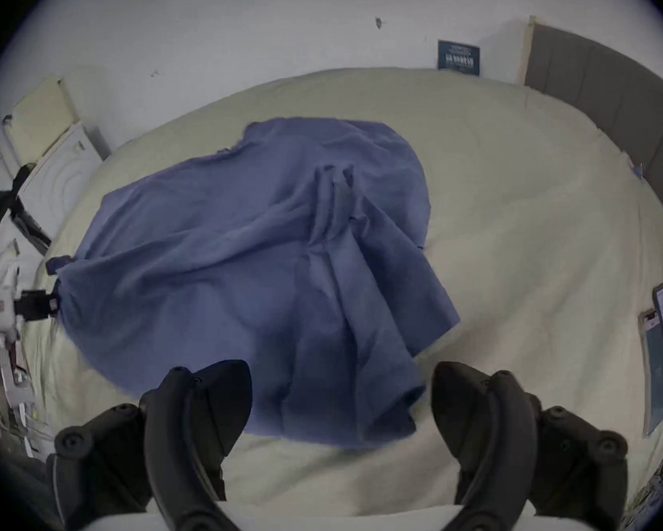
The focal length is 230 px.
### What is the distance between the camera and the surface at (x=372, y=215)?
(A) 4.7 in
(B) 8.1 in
B

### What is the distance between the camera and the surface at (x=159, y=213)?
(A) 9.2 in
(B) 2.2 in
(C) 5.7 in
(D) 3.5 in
A

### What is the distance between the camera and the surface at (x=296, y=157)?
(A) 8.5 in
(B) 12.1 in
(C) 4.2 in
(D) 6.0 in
A

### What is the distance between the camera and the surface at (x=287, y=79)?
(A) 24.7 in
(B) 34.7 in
A

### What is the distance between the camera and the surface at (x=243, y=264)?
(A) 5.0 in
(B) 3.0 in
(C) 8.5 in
C

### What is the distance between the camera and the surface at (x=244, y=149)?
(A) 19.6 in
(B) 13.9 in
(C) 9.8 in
C

